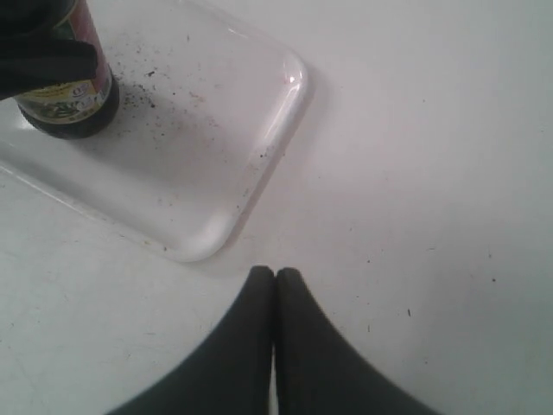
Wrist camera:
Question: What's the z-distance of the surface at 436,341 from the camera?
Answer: 32.4 cm

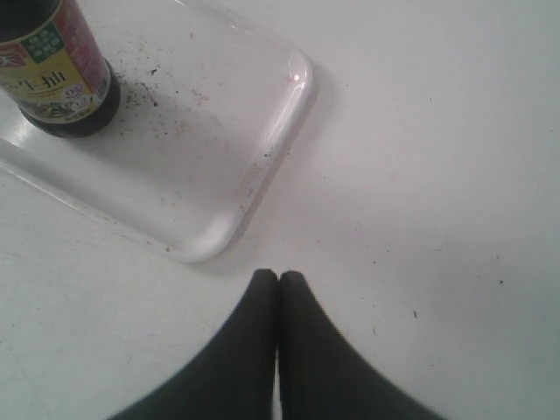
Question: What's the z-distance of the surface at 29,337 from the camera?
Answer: 28.8 cm

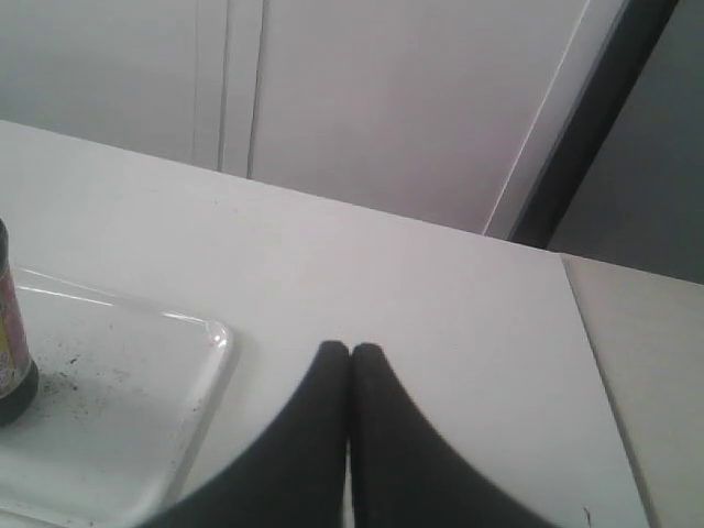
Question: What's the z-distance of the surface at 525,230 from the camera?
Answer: 113.6 cm

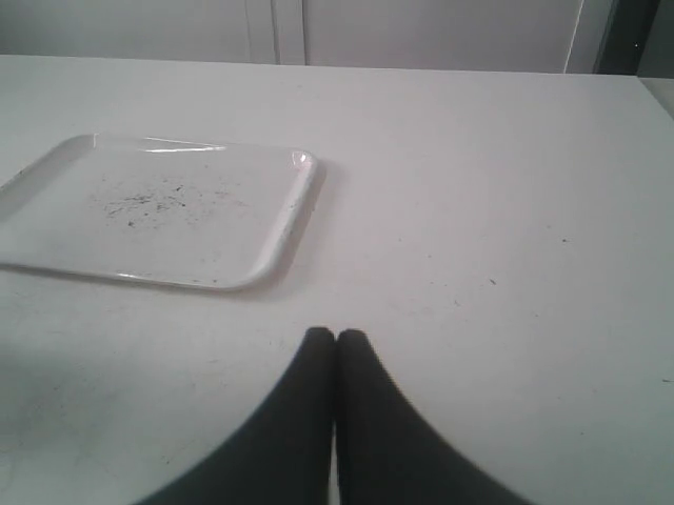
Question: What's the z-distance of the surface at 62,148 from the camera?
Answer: 51.6 cm

